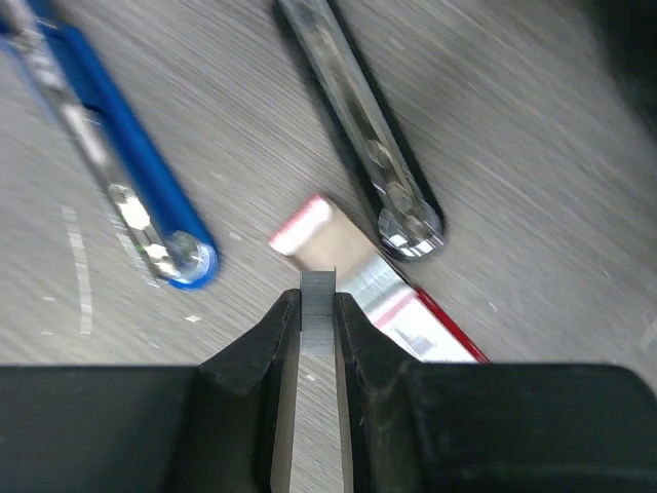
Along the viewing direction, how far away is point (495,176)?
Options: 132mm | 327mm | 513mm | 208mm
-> 208mm
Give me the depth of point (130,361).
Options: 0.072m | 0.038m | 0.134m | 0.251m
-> 0.251m
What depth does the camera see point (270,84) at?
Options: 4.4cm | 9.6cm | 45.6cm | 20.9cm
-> 20.9cm
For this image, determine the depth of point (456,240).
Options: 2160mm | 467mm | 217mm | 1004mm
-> 217mm
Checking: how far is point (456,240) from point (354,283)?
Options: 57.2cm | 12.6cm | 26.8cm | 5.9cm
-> 5.9cm
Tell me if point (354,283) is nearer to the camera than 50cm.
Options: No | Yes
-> Yes
